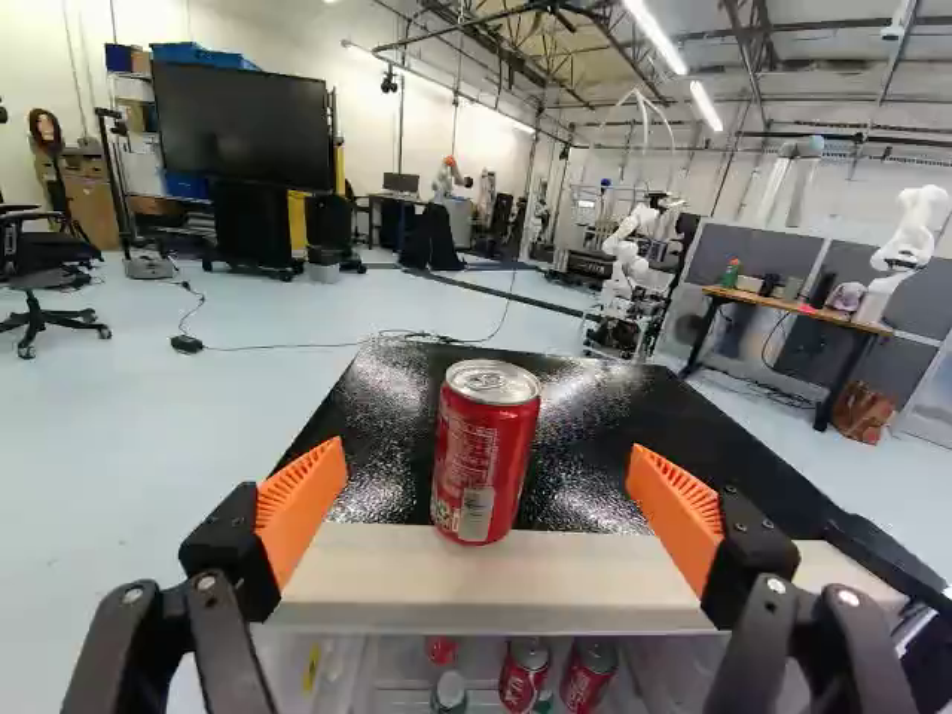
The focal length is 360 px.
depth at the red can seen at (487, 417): 229 millimetres
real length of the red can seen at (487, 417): 135 millimetres
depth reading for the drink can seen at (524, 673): 426 millimetres
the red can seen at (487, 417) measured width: 63 millimetres
